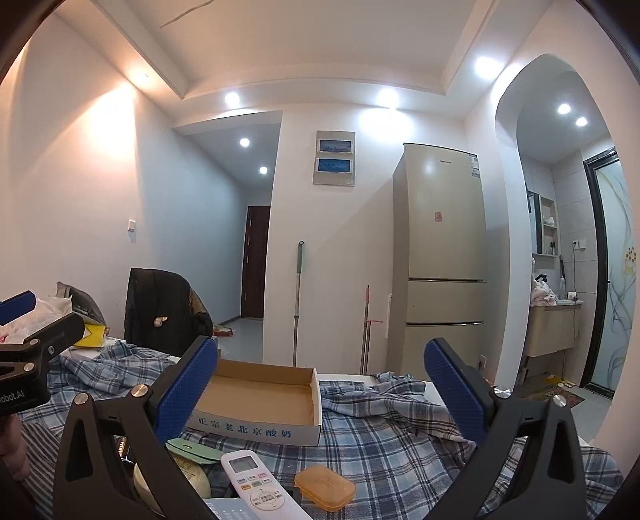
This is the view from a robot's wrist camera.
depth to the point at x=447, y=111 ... 1.7 m
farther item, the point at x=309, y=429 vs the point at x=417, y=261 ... The point at x=417, y=261
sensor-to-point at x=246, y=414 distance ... 0.3 m
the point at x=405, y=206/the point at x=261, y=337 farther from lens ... The point at x=261, y=337
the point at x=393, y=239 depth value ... 1.7 m
